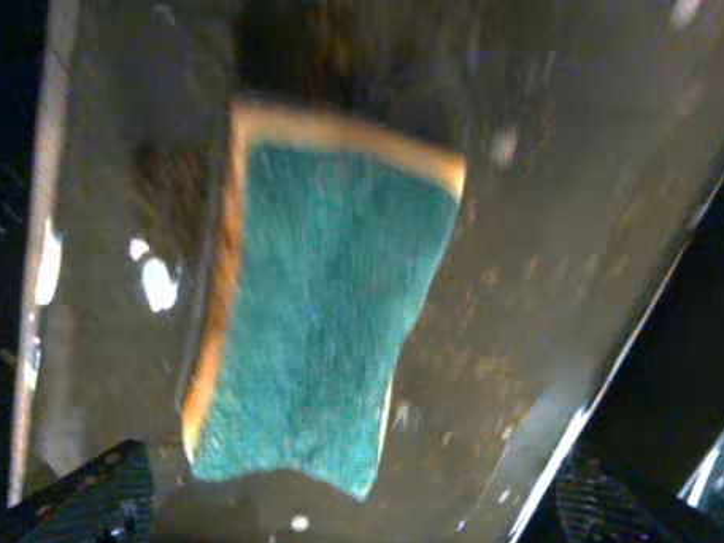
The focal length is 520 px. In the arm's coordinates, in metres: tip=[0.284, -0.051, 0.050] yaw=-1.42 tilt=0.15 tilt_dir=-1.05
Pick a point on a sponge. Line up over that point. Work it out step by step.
Sponge: pixel (311, 335)
Going straight down, the gripper lands at: (333, 372)
Offset right in the image ≈ -0.004 m
Offset up in the image ≈ 0.011 m
Image right, in the arm's axes = (cos(yaw), sin(yaw)) = (cos(-1.42), sin(-1.42)) = (0.150, -0.989)
Image up, in the arm's axes = (-sin(yaw), cos(yaw)) = (0.989, 0.150)
Move = offset right * image right + offset up * image up = -0.004 * (0.150, -0.989) + 0.011 * (0.989, 0.150) = (0.010, 0.006) m
Target = tip + move = (0.284, -0.051) + (0.010, 0.006) = (0.294, -0.045) m
Length of the move = sqrt(0.010^2 + 0.006^2) = 0.012 m
Lined up to begin with (within 0.02 m)? 0.012 < 0.02, so yes
